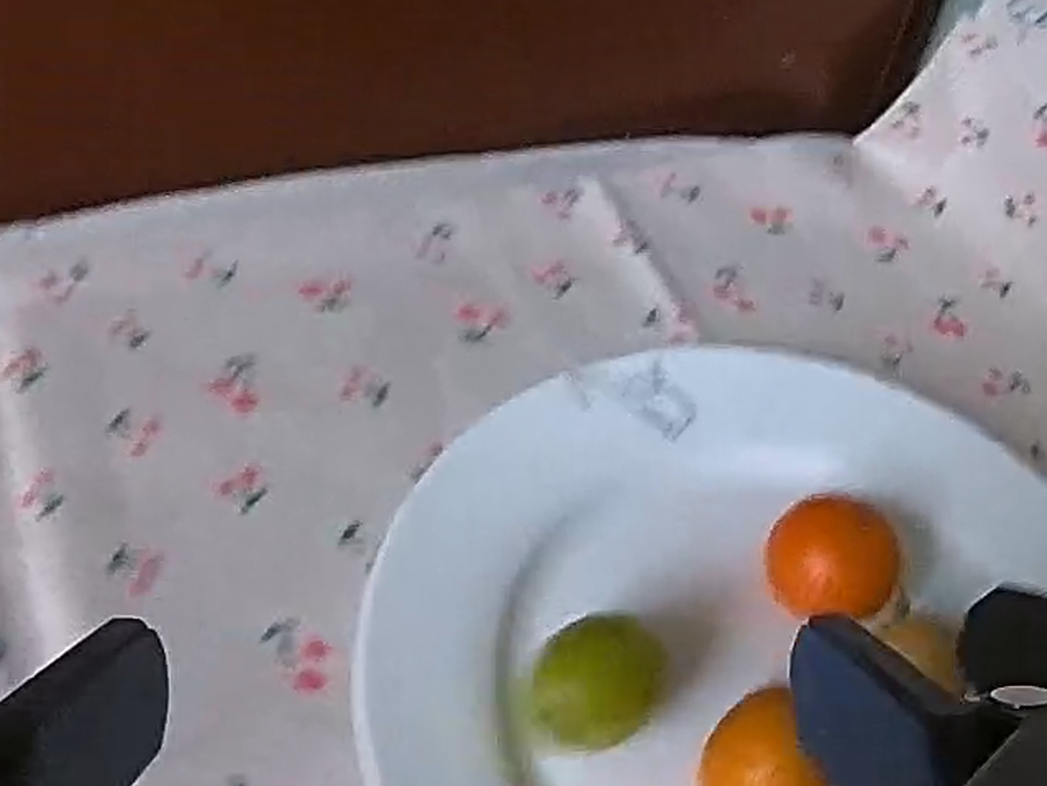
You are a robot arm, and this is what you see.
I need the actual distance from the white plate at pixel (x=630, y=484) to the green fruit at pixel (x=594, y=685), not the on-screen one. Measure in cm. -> approx 6.9 centimeters
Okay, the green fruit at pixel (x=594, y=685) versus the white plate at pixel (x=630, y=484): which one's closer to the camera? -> It's the green fruit.
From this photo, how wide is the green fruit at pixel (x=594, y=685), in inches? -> It measures about 1.1 inches.
